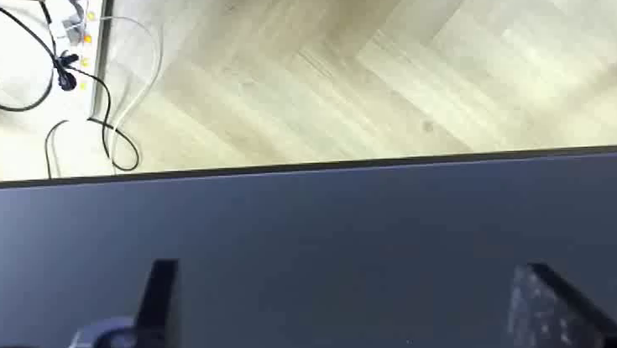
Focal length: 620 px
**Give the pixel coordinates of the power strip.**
column 81, row 34

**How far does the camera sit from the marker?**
I don't see a marker.

